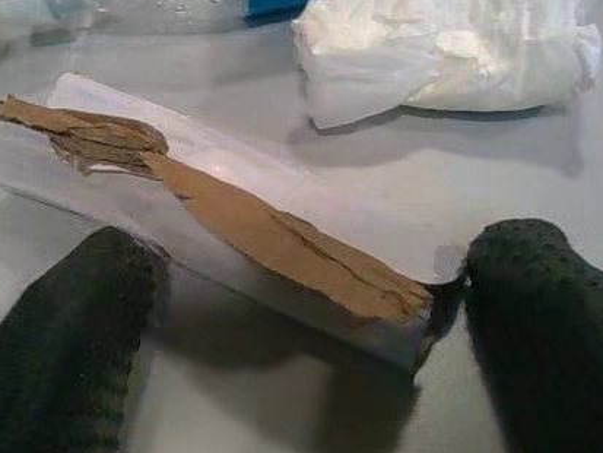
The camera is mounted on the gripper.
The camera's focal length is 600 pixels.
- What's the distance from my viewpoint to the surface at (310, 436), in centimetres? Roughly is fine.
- About 9cm.
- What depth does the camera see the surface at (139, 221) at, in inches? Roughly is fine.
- About 4in.
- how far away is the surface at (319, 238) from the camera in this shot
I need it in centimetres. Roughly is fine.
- About 9cm.
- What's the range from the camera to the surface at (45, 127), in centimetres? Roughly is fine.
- About 10cm.
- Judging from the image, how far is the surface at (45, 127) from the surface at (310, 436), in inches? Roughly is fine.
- About 3in.
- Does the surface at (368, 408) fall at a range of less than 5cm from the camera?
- No.
